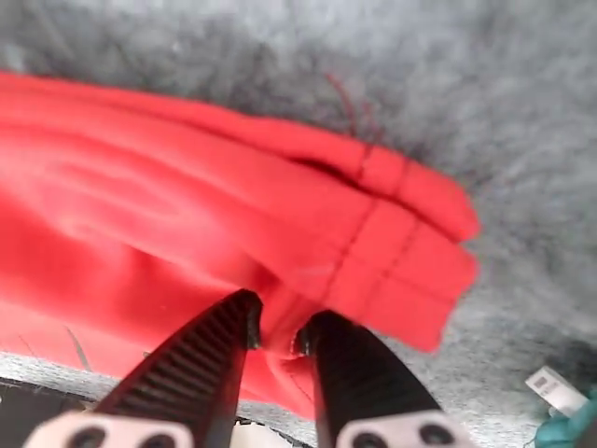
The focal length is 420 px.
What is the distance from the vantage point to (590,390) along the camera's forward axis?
0.397 ft

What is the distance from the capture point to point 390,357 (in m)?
0.10

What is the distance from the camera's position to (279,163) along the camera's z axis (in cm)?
8.0

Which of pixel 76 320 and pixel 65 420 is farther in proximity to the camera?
pixel 76 320

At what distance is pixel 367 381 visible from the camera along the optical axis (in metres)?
0.09

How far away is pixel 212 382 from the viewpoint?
89 millimetres

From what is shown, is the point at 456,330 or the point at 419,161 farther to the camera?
the point at 456,330

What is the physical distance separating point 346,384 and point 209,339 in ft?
0.11

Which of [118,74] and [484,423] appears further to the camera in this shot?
[484,423]

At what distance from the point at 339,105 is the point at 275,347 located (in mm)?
71

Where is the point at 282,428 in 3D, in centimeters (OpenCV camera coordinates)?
(-0.7, 11.6, 23.4)

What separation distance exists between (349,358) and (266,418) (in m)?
0.15

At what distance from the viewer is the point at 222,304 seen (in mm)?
110

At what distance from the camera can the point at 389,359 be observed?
0.311 feet

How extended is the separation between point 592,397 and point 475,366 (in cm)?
3.2

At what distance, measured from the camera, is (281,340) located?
0.377 feet

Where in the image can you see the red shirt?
(187, 216)

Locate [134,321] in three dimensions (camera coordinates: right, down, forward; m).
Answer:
(-0.046, 0.029, 0.122)
